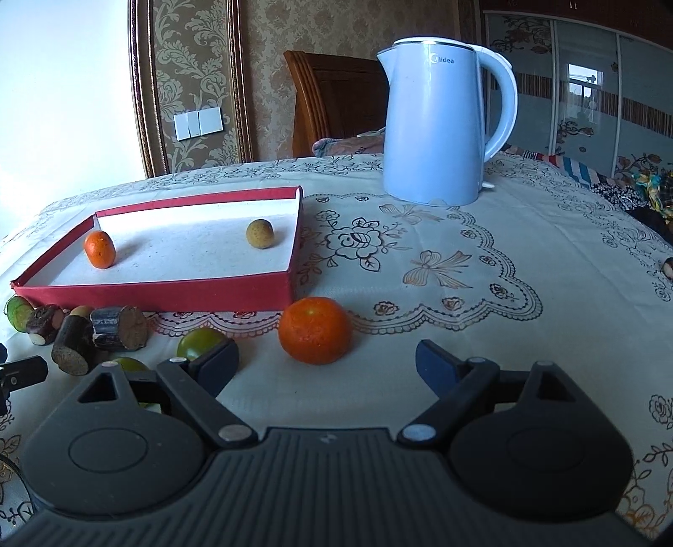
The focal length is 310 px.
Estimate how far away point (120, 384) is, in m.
0.067
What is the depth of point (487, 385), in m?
0.073
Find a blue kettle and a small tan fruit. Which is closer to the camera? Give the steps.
Blue kettle: pixel (442, 122), depth ≈ 35.4 cm
Small tan fruit: pixel (260, 234), depth ≈ 29.3 cm
Comparison: 29.3 < 35.4
Closer to the camera: small tan fruit
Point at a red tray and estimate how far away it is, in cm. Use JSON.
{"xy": [168, 290], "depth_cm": 21.2}
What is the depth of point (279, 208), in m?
0.373
